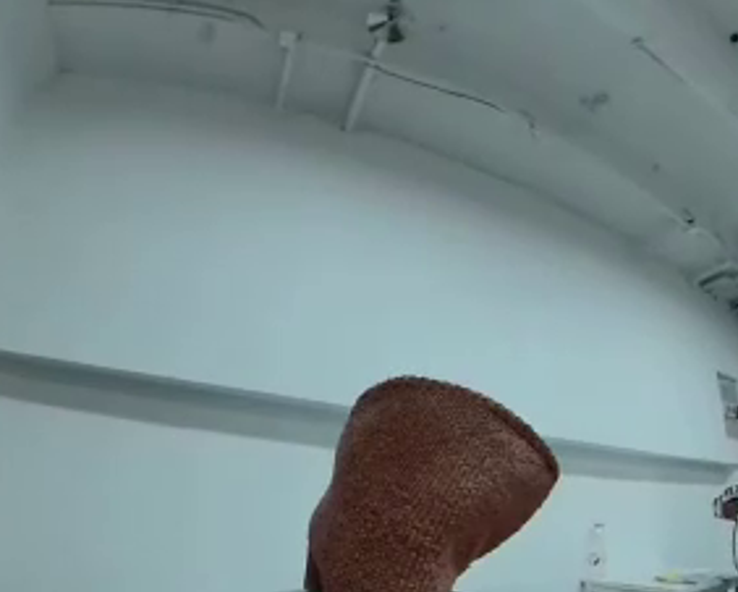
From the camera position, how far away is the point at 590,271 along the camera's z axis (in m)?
2.36

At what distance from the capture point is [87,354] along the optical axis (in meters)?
1.28

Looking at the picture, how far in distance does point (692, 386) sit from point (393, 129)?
8.462 ft

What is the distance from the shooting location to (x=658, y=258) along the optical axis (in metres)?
2.78

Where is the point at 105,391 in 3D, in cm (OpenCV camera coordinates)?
(-99.7, 31.1, 131.4)

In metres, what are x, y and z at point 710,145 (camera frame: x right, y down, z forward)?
(2.165, -1.118, 2.122)

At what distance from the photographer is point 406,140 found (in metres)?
2.36

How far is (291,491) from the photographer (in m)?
1.33

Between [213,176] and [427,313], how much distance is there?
1.18 meters

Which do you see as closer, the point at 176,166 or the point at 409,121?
the point at 176,166

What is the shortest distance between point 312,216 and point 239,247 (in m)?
0.38

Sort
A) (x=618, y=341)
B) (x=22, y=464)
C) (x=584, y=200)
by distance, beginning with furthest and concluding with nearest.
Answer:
(x=584, y=200) > (x=618, y=341) > (x=22, y=464)

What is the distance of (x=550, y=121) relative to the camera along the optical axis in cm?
214.4

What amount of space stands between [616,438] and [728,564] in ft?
5.54

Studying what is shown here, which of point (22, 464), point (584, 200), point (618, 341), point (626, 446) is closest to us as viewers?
point (22, 464)

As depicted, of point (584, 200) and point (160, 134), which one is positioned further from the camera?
point (584, 200)

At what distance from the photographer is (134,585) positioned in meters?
1.00

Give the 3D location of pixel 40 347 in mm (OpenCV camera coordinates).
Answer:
(-1222, 121, 1243)

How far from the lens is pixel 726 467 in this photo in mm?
2165

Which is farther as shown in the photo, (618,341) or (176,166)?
(618,341)

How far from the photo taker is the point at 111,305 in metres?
1.40

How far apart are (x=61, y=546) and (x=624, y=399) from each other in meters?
2.73

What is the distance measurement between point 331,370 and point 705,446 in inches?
100.51
